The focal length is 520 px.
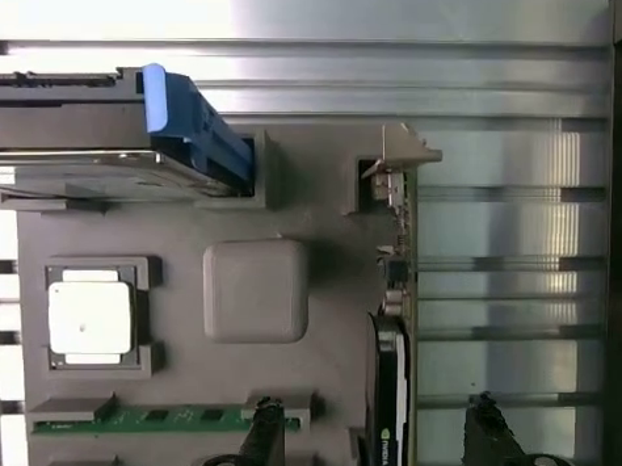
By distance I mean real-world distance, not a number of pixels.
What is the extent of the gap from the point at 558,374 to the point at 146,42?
0.298 meters

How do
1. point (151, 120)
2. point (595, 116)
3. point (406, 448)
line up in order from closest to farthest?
point (151, 120) < point (406, 448) < point (595, 116)

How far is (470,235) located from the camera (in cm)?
28.6

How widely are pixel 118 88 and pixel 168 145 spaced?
0.018 meters

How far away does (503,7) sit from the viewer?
28.3 centimetres

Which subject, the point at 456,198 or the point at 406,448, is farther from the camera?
the point at 456,198

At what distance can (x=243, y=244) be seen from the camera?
0.483 ft

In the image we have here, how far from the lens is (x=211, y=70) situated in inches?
11.56

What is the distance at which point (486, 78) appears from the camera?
0.285m

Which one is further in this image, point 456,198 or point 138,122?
point 456,198

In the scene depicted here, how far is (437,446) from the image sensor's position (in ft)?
0.945

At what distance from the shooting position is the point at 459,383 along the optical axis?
287 millimetres

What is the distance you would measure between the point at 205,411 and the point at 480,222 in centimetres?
18.4

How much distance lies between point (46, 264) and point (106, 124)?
17.4 cm

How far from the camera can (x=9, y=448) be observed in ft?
0.985

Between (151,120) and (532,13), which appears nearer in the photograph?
(151,120)

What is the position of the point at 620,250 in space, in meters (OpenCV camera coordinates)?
(0.167, 0.009, 0.265)

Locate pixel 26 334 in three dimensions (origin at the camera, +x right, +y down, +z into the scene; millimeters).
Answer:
(-155, 56, 292)

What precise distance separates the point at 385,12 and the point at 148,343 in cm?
22.3

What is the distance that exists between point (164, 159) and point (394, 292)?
0.112 metres

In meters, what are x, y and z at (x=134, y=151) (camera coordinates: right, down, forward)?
(-0.045, -0.021, 0.138)

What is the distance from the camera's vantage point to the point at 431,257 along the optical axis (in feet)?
0.945

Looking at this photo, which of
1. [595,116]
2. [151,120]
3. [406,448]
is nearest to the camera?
[151,120]
